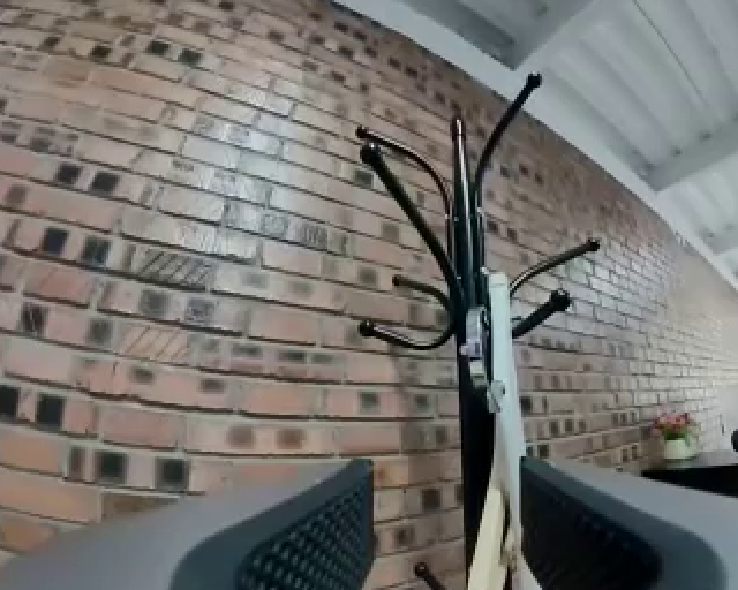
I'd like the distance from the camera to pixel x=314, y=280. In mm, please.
Approximately 645 mm
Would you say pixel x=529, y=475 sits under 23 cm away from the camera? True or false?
True
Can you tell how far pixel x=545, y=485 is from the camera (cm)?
Approximately 8.9 cm
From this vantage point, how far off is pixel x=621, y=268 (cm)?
Approximately 121.7 cm
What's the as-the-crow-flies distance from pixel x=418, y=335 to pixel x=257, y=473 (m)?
Approximately 0.390 m
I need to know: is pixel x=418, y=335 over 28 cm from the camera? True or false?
True
